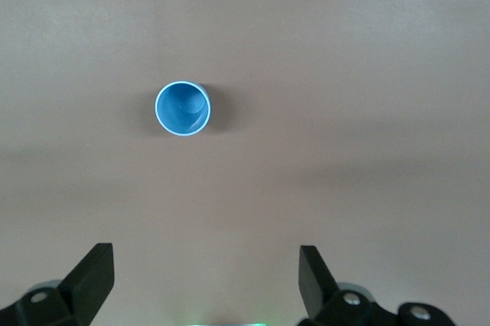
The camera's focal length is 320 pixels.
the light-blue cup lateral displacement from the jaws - Left: 6.7 cm.
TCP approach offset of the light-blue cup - 40.3 cm.
